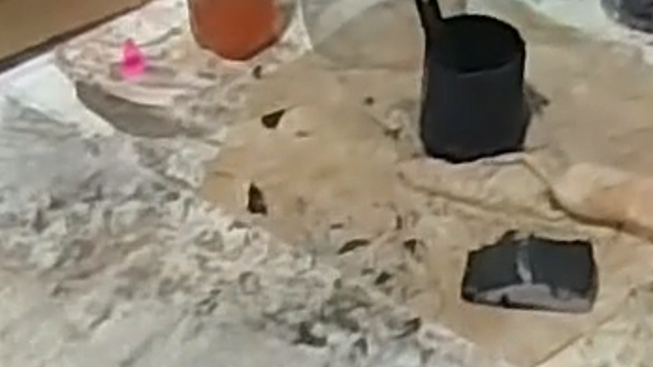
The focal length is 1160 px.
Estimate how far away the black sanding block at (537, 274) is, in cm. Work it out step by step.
Opposite edges: (465, 268), (598, 277)
Physical size ≈ 6.9 cm
Apparent size = √((598 − 465)² + (277 − 268)²) = 133 px
Depth = focal length × physical size / apparent size = 1160 × 6.9 / 133 = 60.2 cm
